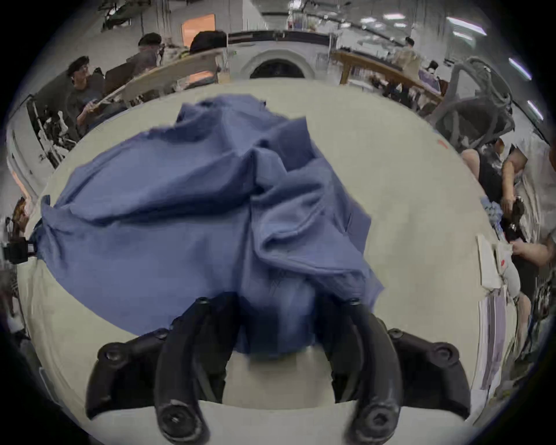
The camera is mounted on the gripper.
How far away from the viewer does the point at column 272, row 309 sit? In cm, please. 8.2
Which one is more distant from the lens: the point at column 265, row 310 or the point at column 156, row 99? point at column 156, row 99
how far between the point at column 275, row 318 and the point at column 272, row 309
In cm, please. 0.6
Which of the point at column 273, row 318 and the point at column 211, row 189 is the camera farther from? point at column 211, row 189
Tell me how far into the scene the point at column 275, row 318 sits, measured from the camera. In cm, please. 8.1
